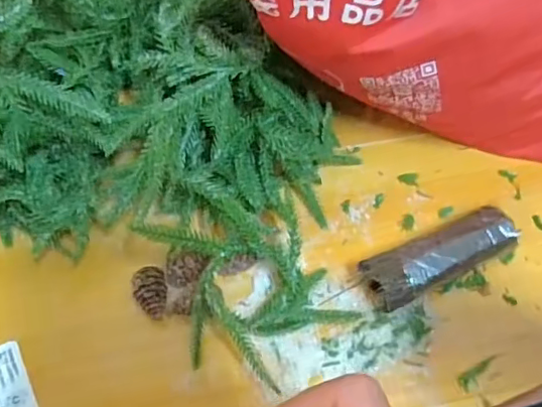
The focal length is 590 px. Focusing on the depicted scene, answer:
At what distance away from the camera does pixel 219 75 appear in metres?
0.393

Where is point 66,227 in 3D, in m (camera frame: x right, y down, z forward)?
(-0.136, 0.016, 0.394)

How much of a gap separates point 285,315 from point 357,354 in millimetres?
52

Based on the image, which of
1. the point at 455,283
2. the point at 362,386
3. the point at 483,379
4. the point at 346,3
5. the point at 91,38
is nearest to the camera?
the point at 362,386

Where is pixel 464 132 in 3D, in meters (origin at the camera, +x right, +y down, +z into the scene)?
(0.150, -0.055, 0.454)

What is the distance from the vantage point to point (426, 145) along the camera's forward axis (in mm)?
466

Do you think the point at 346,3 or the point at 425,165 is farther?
the point at 425,165

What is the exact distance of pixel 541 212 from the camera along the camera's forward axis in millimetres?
432

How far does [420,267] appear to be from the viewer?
15.04 inches

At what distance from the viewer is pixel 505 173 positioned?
450 millimetres

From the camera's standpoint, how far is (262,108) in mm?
414

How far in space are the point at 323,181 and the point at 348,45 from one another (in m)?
0.130

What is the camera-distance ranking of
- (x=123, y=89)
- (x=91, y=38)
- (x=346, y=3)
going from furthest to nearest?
(x=123, y=89) > (x=91, y=38) > (x=346, y=3)

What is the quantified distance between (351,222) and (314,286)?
0.059 meters

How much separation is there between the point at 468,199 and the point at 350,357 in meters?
0.155

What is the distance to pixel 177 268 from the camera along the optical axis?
15.70 inches

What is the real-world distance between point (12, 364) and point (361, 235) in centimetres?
25.2

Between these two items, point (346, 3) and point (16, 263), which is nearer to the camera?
point (346, 3)

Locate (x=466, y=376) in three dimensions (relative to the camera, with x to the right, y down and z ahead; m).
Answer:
(0.125, 0.110, 0.371)

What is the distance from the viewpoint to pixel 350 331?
387 mm

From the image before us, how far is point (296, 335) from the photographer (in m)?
0.391

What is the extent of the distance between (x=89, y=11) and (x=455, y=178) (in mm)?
300

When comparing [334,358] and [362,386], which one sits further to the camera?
[334,358]
